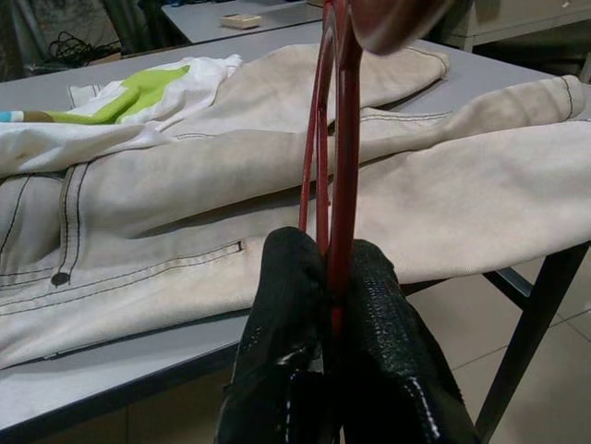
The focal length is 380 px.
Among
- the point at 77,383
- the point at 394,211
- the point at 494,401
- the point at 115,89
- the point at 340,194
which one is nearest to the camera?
the point at 340,194

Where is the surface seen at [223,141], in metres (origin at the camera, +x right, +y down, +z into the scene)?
(-0.043, -0.049, 0.232)

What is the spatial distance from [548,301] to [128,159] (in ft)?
1.539

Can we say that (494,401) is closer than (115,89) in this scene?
No

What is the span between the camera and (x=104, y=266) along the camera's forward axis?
8.20 inches

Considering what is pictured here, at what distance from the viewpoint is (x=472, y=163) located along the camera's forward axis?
0.746 feet

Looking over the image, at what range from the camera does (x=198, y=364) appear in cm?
17.4

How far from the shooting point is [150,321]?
7.32 inches

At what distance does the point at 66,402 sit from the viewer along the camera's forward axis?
163mm

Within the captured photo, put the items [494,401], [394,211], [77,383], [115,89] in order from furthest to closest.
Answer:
[494,401] → [115,89] → [394,211] → [77,383]

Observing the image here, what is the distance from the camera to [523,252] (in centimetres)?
19.8

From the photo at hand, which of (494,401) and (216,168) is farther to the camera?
(494,401)

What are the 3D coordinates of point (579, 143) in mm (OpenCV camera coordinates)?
(167, -45, 216)

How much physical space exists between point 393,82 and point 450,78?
0.261 ft

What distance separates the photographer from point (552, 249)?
20.1cm

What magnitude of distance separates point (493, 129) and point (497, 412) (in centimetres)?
54.9

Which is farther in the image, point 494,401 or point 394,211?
point 494,401

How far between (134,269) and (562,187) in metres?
0.246

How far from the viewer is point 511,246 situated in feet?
0.656

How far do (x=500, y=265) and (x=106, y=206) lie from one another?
0.698ft

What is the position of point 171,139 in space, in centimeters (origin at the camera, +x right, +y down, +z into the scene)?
(-8.2, -5.5, 25.1)

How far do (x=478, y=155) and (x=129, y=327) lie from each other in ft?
0.718

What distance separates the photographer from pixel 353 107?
61mm
